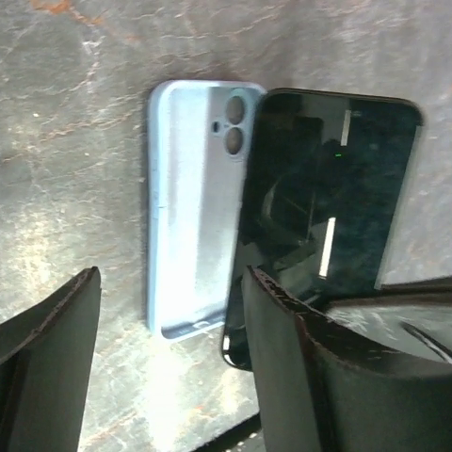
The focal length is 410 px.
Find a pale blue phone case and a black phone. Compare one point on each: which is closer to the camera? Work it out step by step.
Pale blue phone case: pixel (195, 207), depth ≈ 24.1 cm
Black phone: pixel (327, 207), depth ≈ 18.8 cm
Depths: 18.8 < 24.1
Closer to the camera: black phone
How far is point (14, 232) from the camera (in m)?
0.184
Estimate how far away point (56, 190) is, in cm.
19.0
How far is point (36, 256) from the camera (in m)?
0.194
